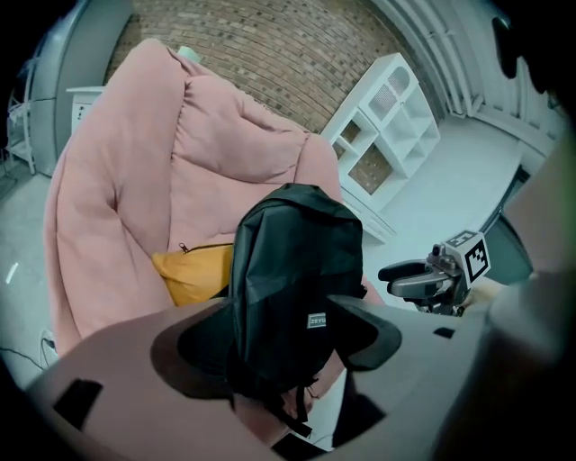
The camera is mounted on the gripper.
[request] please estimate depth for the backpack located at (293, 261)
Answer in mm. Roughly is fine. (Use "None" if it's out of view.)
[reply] 189
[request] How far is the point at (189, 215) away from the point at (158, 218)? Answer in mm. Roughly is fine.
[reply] 65
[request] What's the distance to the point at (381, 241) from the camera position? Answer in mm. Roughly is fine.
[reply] 1230
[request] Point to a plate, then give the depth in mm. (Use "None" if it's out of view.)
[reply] None
